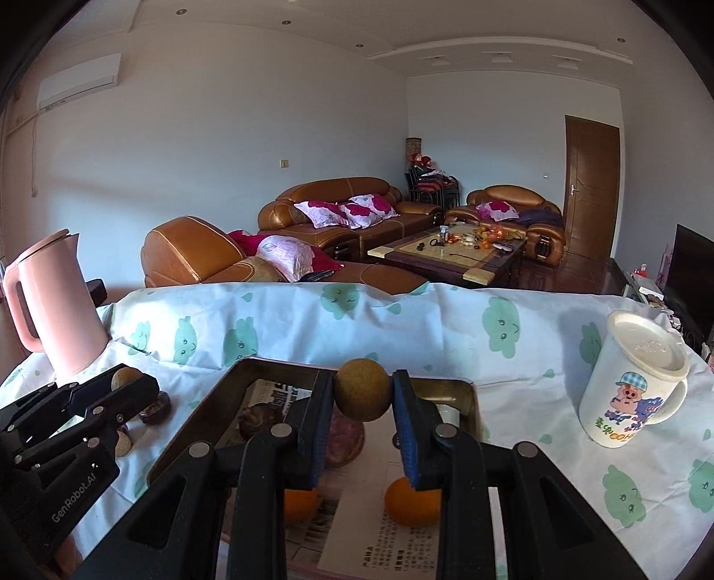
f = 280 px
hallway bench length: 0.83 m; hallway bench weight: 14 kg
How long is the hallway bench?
0.83 m long
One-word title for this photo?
Gripping
How far from the camera would you say the coffee table seen at (451,257) is, in meters? No need to be exact. Digits only.
1.6
Distance of the rough tan round fruit seen at (363,389) from the lens, in meters? No need to be exact. Digits only.
0.1
Next: pixel (168,205) or the tray seen at (471,397), which is closer to the camera?
tray seen at (471,397)
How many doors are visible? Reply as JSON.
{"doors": 1}
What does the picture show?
A gripper holds a round brown object above a newspaper-lined tray on a patterned cloth, with a living room of brown leather sofas behind.
If I'm looking through this camera, how far away is pixel (339,155), in meters? No need to be exact. Digits only.
3.0
